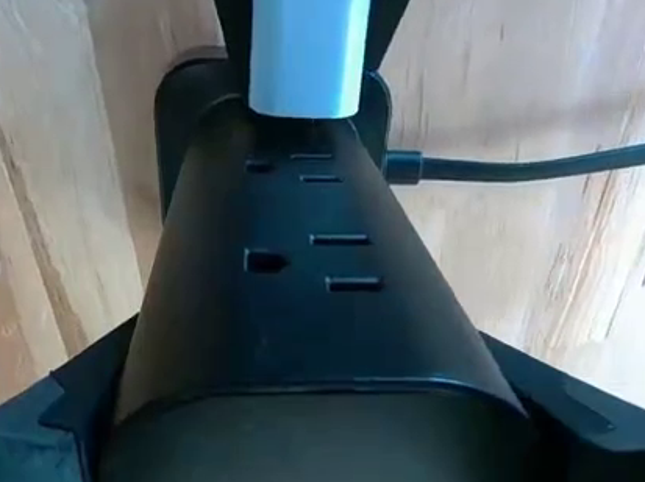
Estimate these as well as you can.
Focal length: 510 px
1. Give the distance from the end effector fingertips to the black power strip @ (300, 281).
The gap is 40 mm.
